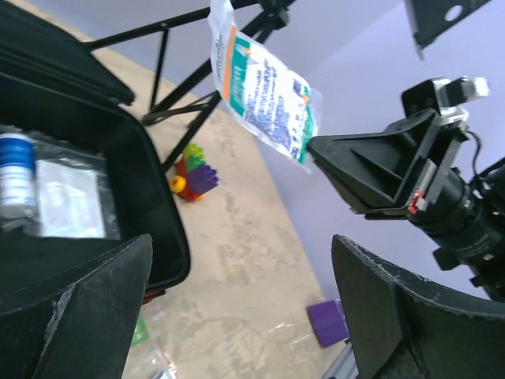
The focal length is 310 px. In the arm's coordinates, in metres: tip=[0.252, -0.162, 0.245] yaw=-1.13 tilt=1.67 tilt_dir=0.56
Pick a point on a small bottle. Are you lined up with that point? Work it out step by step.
Small bottle: at (18, 204)
Where the gripper would land if lowered vertically: (21, 367)
Gap right in the picture ≈ -0.078 m
Gap up in the picture ≈ 0.102 m
Picture right, in the arm's axes = (cos(yaw), sin(yaw)) = (cos(-1.13), sin(-1.13)) = (0.427, -0.904)
Picture up, in the arm's axes = (-sin(yaw), cos(yaw)) = (0.904, 0.427)
Move = gap right * picture right + gap up * picture up = -0.078 * (0.427, -0.904) + 0.102 * (0.904, 0.427) = (0.059, 0.114) m
Target = tip + move = (0.252, -0.162) + (0.059, 0.114) = (0.311, -0.048) m
Distance to move = sqrt(0.059^2 + 0.114^2) = 0.128 m
Lined up (within 0.02 m)? 0.128 >= 0.02, so no
